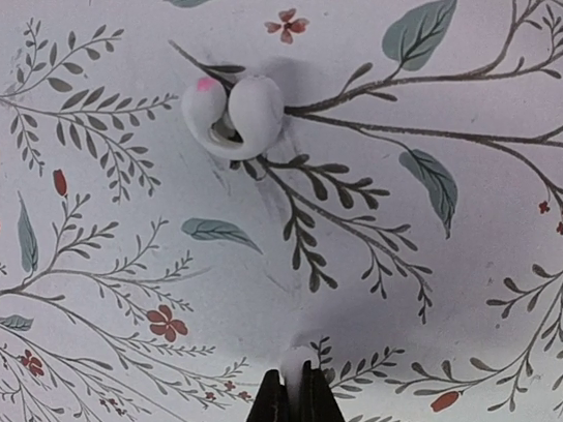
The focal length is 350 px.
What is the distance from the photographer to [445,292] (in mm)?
98

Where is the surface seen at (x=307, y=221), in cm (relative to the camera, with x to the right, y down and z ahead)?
(0.7, 0.3, 9.9)

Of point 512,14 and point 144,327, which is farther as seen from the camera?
point 144,327

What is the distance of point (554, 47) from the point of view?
79mm

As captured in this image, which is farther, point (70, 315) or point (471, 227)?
point (70, 315)

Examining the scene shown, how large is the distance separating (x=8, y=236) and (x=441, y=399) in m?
0.179

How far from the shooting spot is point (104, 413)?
126mm

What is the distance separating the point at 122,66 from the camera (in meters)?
0.099

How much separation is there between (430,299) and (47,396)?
176 mm

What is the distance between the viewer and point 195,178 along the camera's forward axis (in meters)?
0.102

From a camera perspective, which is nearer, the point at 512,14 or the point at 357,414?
the point at 512,14

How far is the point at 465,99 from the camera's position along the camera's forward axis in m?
0.087

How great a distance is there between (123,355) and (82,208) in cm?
5.7

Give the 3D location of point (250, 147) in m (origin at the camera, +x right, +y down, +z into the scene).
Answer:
(-0.008, -0.016, 0.090)

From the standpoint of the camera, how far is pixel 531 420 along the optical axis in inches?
4.00

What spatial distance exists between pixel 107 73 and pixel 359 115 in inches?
3.18

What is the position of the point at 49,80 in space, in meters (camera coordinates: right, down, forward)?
(-0.085, -0.047, 0.103)

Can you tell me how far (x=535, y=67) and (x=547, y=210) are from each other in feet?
0.146

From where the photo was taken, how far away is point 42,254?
115 millimetres

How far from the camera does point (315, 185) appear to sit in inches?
3.83

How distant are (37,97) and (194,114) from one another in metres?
0.072
